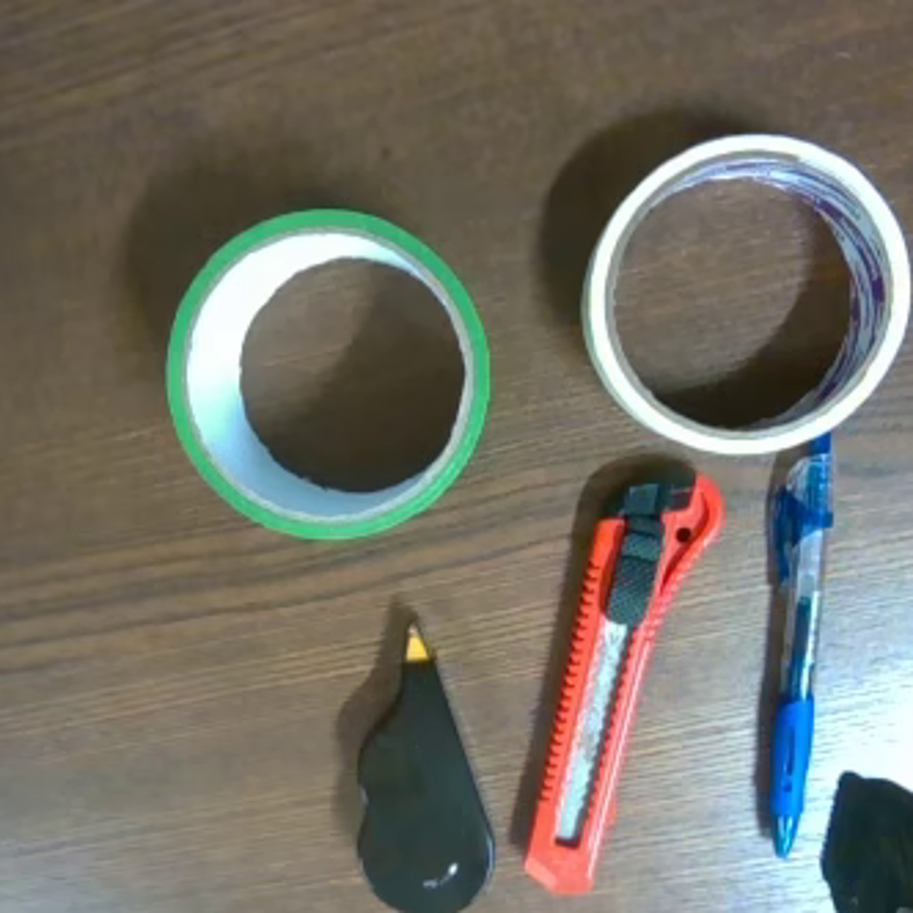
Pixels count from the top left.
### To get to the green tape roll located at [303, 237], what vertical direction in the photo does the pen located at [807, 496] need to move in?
up

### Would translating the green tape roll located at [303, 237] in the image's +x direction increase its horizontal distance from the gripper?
no

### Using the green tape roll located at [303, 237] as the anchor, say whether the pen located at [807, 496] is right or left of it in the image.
right

